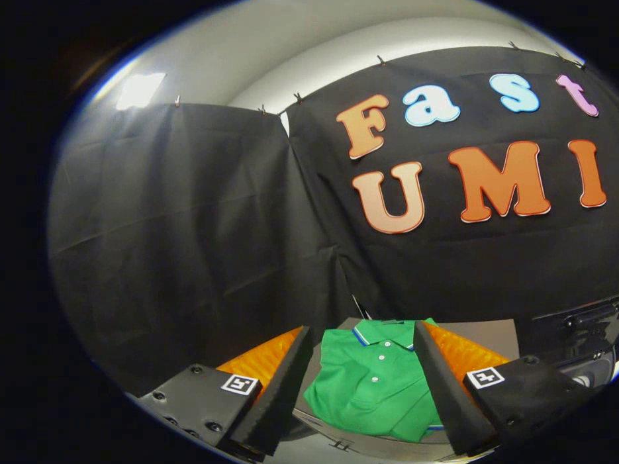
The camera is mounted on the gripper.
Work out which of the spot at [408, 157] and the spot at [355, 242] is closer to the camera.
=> the spot at [408, 157]
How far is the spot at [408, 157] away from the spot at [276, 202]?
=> approx. 678 mm
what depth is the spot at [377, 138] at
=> approx. 939 mm
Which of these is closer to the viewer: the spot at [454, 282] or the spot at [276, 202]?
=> the spot at [454, 282]
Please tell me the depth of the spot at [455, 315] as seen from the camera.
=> approx. 853 mm
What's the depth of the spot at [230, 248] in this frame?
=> approx. 889 mm
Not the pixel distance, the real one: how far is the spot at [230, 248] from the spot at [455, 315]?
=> approx. 1150 mm
